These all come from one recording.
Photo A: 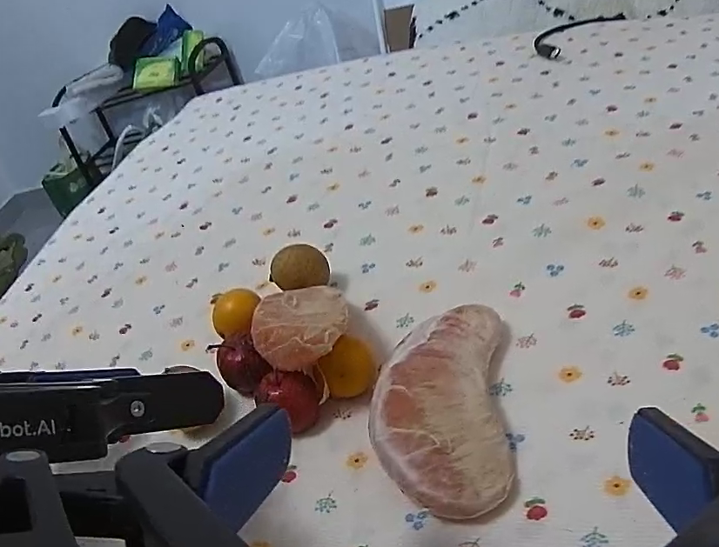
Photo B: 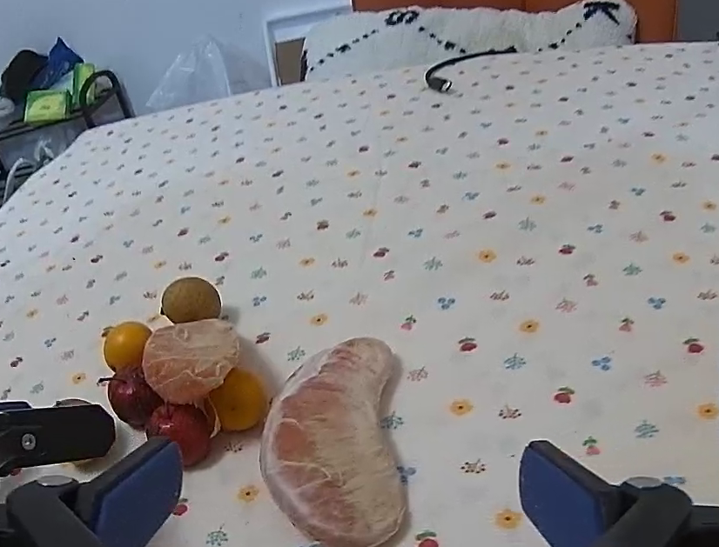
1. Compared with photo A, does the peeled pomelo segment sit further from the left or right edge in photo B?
Right
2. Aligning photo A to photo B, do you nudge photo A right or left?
Left
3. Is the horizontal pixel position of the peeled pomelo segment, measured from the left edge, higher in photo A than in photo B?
Yes
